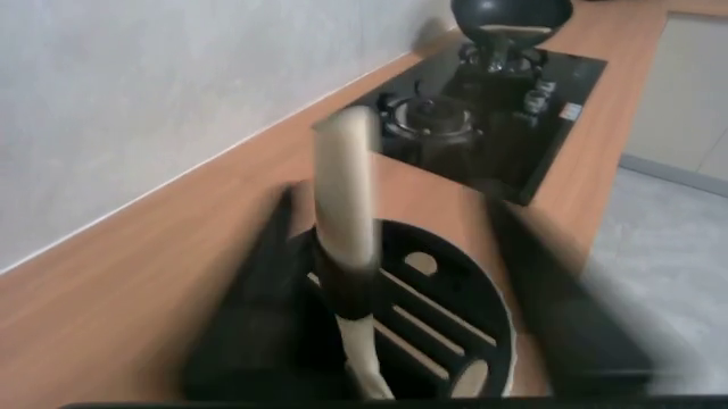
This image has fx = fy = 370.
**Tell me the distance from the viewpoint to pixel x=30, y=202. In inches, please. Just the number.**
18.0

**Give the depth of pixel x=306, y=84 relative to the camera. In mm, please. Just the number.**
742

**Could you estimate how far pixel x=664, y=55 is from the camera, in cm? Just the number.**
139.8

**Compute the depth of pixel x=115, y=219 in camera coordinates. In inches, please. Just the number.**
20.8

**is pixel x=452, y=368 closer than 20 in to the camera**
Yes

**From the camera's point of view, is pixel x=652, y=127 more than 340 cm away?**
No

